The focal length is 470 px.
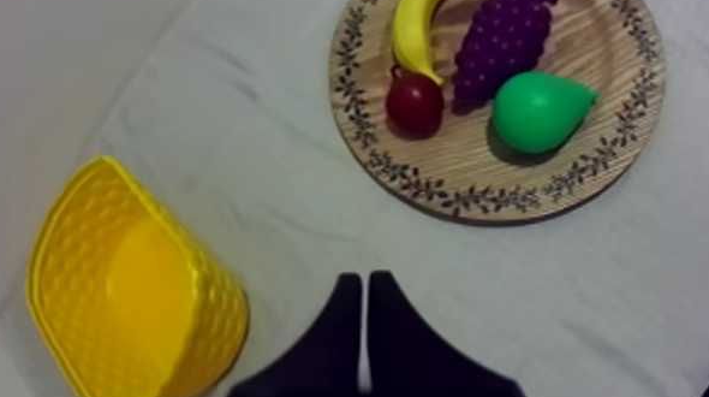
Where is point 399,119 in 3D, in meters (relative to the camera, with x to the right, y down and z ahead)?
(0.038, -0.066, 0.389)

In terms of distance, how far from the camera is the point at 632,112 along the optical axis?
344 millimetres

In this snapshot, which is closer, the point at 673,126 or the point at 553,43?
the point at 673,126

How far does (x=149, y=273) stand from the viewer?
475 millimetres

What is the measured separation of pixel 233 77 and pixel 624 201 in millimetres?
423

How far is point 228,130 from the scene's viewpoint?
490mm

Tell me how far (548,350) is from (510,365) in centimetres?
3.4

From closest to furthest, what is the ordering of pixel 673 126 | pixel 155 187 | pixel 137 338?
pixel 673 126 → pixel 137 338 → pixel 155 187

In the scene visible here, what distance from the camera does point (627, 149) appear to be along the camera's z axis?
338 millimetres

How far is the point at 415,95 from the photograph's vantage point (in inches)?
14.83

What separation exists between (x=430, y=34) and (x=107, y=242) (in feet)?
1.389

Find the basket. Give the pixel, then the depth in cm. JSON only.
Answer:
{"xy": [129, 289], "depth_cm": 48.0}

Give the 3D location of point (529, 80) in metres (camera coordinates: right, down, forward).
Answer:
(0.135, -0.091, 0.333)

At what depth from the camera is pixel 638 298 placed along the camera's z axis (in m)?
0.322

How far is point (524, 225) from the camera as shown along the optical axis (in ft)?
1.208

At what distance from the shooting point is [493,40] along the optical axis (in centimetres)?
36.0

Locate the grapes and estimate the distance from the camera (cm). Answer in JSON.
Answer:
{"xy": [502, 42], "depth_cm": 35.7}

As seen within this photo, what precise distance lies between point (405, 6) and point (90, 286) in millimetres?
457

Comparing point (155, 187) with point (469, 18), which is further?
point (155, 187)
